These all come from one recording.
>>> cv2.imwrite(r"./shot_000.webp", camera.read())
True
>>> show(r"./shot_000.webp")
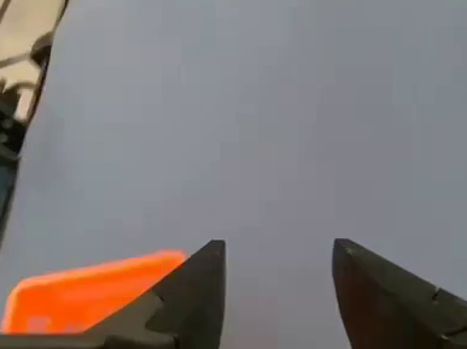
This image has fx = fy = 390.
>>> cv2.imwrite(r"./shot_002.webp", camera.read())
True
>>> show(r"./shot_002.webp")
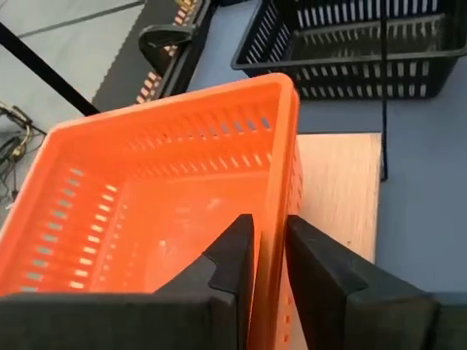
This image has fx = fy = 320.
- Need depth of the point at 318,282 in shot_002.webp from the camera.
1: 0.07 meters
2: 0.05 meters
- 1
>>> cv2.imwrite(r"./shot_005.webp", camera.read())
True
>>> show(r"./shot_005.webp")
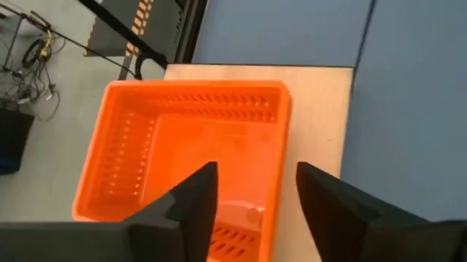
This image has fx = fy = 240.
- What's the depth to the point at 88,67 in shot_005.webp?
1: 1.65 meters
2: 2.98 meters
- 1
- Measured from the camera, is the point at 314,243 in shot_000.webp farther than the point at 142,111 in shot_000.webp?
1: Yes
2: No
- 2
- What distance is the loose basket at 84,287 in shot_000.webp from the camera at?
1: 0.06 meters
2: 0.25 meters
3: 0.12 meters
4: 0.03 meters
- 2
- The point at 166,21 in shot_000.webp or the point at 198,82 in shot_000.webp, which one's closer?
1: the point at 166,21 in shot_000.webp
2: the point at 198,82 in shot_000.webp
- 2
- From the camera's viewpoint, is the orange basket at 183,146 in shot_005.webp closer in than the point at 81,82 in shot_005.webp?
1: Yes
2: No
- 1
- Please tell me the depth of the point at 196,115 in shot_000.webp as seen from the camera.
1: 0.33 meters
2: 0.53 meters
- 1
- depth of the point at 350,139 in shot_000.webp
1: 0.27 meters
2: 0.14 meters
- 1
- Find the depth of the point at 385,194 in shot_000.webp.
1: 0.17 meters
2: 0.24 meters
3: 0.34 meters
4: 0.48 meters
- 2
